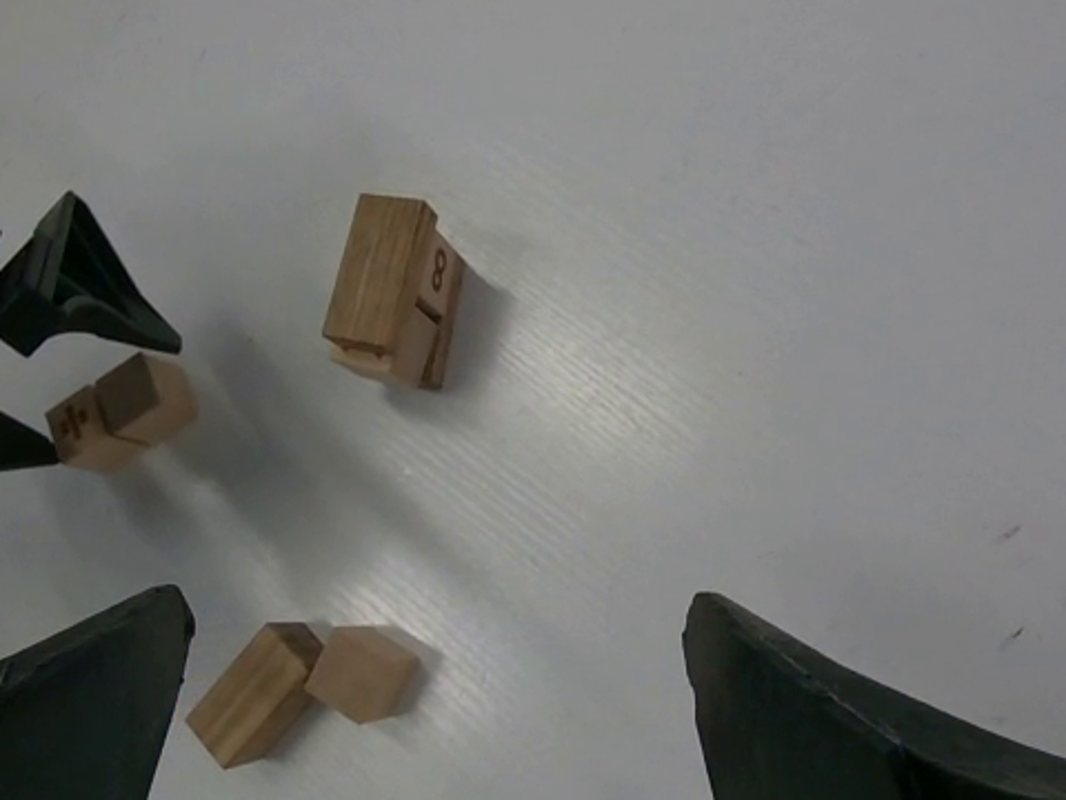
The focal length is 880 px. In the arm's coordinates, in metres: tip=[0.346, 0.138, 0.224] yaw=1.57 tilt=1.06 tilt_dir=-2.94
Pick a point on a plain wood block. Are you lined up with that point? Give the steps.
Plain wood block: at (256, 696)
Spot straight below the gripper: (634, 622)
Gap right in the picture: about -0.154 m
Gap up in the picture: about -0.031 m
Picture right, in the arm's axes = (cos(yaw), sin(yaw)) = (cos(1.57), sin(1.57)) = (0.001, 1.000)
Picture up, in the arm's axes = (-sin(yaw), cos(yaw)) = (-1.000, 0.001)
Move = gap right * picture right + gap up * picture up = -0.154 * (0.001, 1.000) + (-0.031) * (-1.000, 0.001) = (0.031, -0.154) m
Goal = tip + move = (0.346, 0.138) + (0.031, -0.154) = (0.377, -0.016) m
Distance to move = sqrt(0.031^2 + (-0.154)^2) = 0.157 m
Lined up (within 0.02 m)? 0.157 >= 0.02, so no
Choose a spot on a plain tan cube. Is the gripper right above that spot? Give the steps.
Plain tan cube: at (83, 441)
Spot straight below the gripper: (634, 622)
Gap right in the picture: about -0.253 m
Gap up in the picture: about 0.086 m
Picture right, in the arm's axes = (cos(yaw), sin(yaw)) = (cos(1.57), sin(1.57)) = (0.001, 1.000)
Picture up, in the arm's axes = (-sin(yaw), cos(yaw)) = (-1.000, 0.001)
Move = gap right * picture right + gap up * picture up = -0.253 * (0.001, 1.000) + 0.086 * (-1.000, 0.001) = (-0.086, -0.253) m
Goal = tip + move = (0.346, 0.138) + (-0.086, -0.253) = (0.260, -0.115) m
Distance to move = sqrt((-0.086)^2 + (-0.253)^2) = 0.267 m
Lined up (within 0.02 m)? 0.267 >= 0.02, so no
